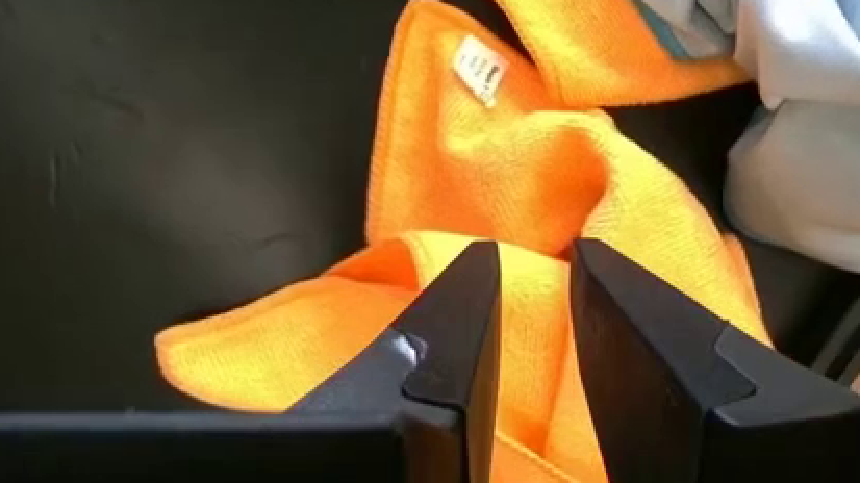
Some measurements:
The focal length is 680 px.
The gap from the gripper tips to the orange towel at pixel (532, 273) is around 116 mm.
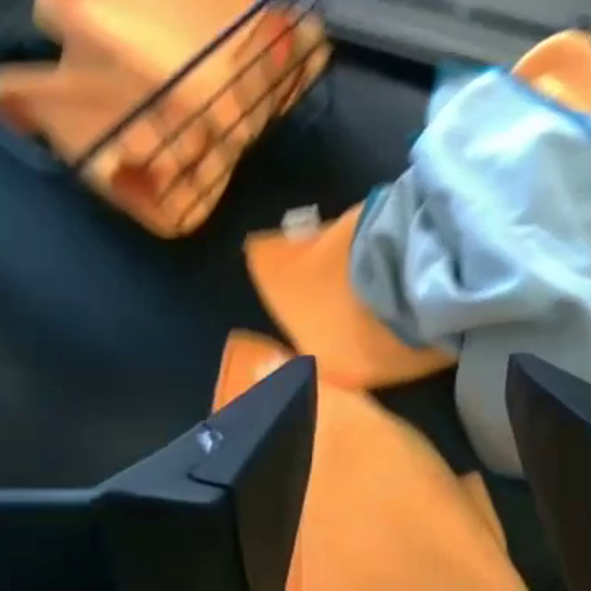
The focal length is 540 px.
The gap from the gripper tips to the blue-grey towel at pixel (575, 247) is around 176 mm.
